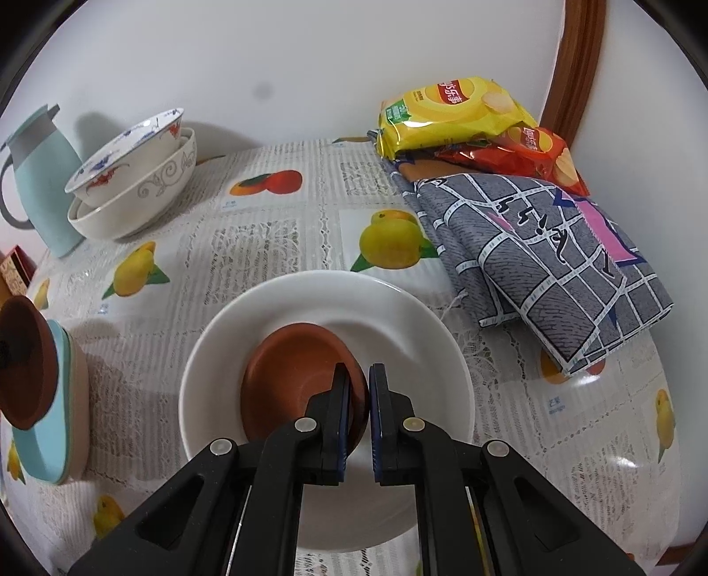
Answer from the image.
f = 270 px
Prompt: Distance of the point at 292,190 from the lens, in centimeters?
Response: 26.4

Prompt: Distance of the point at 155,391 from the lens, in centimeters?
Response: 14.4

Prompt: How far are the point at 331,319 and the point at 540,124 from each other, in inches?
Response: 21.9

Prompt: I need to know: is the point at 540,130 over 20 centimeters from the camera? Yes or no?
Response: Yes.

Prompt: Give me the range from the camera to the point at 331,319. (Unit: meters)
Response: 0.136

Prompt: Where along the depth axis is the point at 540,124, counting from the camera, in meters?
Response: 0.358

